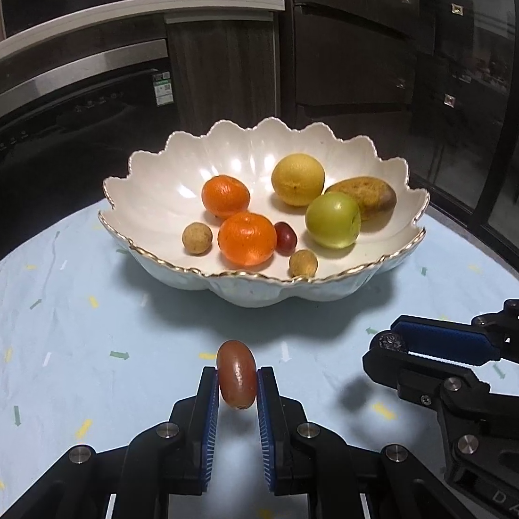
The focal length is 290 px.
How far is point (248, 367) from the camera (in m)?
0.120
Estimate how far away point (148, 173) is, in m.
0.275
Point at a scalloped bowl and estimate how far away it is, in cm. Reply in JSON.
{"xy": [156, 170], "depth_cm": 28.3}
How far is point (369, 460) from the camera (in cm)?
6.8
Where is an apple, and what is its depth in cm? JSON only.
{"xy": [333, 220], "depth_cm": 21.3}
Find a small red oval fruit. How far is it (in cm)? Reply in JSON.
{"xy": [237, 380], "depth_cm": 11.6}
